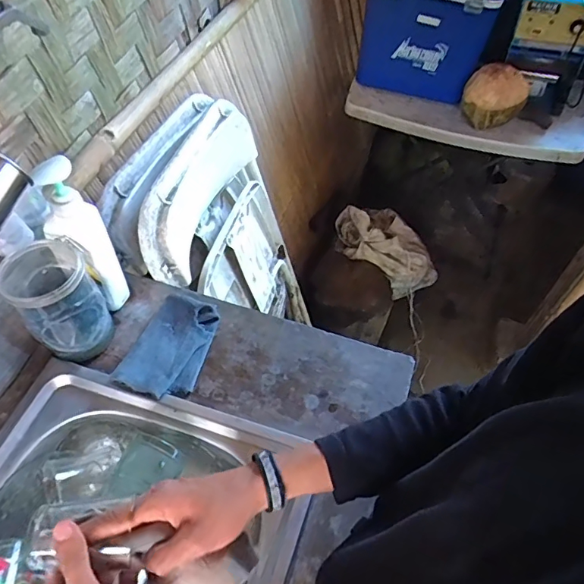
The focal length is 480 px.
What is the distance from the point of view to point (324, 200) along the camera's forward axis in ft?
5.863

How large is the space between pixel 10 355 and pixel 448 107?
130.8 cm

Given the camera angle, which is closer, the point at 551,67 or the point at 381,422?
the point at 381,422

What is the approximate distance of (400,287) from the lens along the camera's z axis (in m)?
1.722

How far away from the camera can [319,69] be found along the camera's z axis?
1.590 metres

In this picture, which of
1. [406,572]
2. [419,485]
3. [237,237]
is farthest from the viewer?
[237,237]

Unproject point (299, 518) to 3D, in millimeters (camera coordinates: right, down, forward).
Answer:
(10, 268, 561)

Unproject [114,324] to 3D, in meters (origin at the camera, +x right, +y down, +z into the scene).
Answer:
(-0.264, 0.049, 0.719)

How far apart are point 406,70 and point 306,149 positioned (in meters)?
0.392

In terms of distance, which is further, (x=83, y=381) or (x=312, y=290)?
(x=312, y=290)

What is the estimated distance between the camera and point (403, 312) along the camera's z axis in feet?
5.662

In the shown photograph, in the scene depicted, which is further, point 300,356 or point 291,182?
point 291,182

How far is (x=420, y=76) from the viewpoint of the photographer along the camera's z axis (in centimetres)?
153.6

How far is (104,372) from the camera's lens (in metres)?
0.657

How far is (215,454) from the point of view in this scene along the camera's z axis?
61.8 cm

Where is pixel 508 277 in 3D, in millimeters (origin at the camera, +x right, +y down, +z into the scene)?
(869, -56, 1905)

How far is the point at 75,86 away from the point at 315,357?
1.898 ft

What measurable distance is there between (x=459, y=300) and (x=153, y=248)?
1374mm

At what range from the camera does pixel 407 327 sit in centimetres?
171.4

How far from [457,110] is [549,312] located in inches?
25.65

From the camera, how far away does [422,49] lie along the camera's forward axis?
56.15 inches

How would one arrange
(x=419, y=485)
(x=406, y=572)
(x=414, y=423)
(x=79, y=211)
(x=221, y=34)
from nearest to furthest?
(x=406, y=572) < (x=419, y=485) < (x=414, y=423) < (x=79, y=211) < (x=221, y=34)

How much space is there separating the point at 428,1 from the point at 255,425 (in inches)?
50.76
